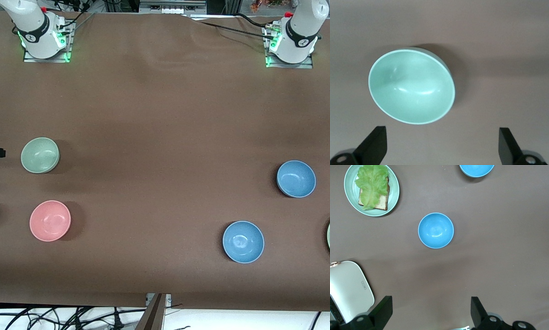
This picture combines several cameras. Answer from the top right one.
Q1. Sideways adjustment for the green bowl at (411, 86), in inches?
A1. 2.8 in left

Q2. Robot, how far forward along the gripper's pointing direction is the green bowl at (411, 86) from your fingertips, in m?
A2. about 0.187 m

